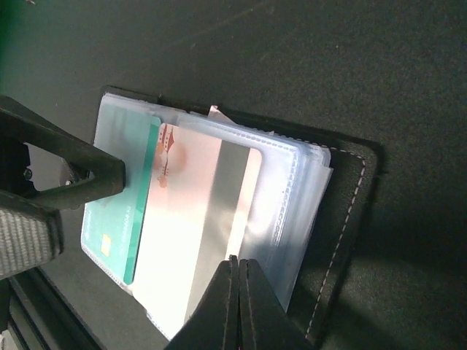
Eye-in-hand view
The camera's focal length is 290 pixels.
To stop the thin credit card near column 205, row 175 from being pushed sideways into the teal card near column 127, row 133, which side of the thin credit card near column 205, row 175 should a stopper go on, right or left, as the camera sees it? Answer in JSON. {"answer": "left"}
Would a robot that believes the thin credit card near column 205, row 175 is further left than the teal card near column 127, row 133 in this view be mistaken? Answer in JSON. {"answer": "yes"}
